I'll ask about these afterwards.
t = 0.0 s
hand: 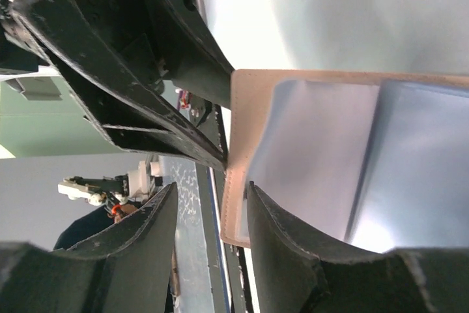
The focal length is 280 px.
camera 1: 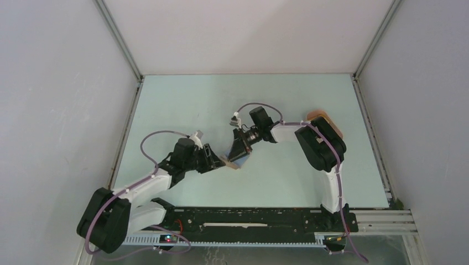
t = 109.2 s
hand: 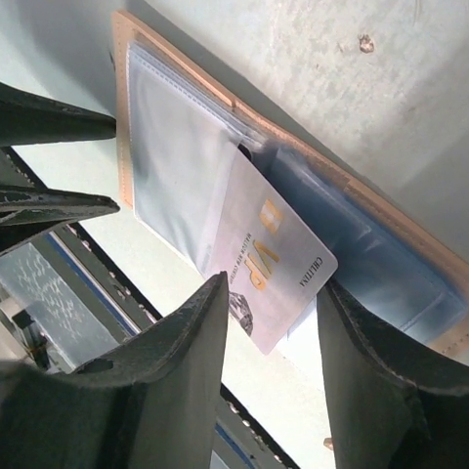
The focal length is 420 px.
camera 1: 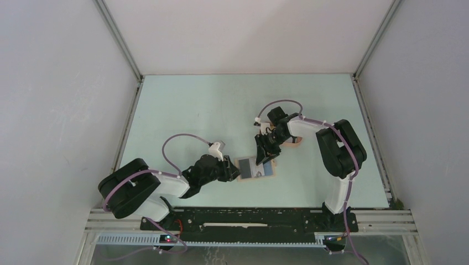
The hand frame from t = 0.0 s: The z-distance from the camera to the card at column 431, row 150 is 4.6 in.
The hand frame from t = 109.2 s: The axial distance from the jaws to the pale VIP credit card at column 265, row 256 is 0.3 in.
